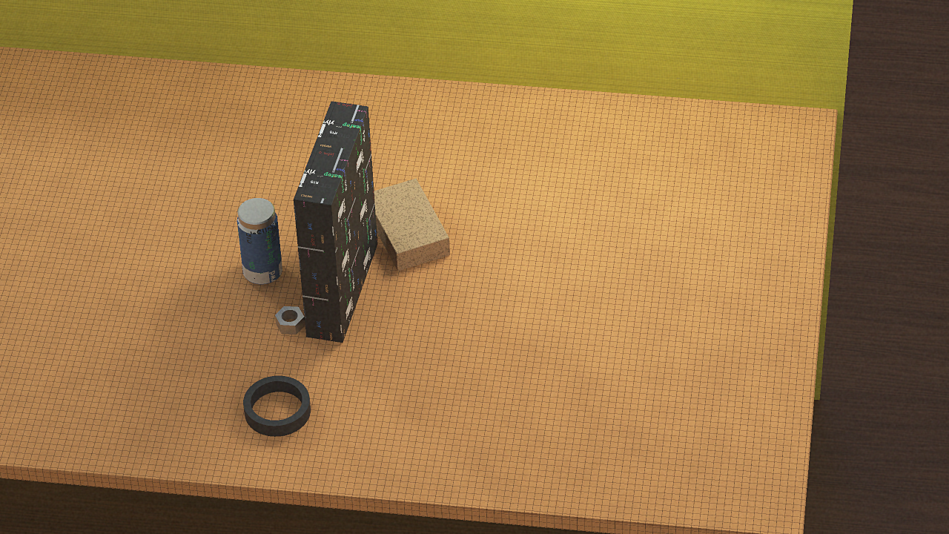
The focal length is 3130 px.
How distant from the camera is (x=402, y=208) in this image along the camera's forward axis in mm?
4841

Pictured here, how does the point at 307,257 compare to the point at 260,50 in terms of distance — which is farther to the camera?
the point at 260,50

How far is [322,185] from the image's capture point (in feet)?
14.821

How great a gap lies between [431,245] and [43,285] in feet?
1.960

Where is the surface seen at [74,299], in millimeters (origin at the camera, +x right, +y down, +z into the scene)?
(-610, 49, 4781)

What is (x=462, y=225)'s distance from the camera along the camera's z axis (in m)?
4.869

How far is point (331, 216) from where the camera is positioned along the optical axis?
14.792 ft

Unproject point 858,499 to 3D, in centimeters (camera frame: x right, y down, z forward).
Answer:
(65.9, 39.9, 538.2)

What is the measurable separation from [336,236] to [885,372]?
1407 mm

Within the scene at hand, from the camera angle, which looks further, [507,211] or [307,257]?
[507,211]

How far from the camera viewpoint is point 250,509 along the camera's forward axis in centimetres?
540.1

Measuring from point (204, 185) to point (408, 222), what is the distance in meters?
0.352

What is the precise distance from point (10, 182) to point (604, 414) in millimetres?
1053

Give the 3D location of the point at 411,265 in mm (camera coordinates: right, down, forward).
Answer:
(-97, -2, 4807)

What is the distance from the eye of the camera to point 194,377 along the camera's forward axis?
4666 mm

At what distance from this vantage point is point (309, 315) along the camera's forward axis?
4.677 meters

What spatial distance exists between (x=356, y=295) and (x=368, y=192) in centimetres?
15.9

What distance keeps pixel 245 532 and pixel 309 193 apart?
1036 millimetres

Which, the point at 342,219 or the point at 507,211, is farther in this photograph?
the point at 507,211

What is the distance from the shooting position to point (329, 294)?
463.2 centimetres

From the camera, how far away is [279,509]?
5.399 metres
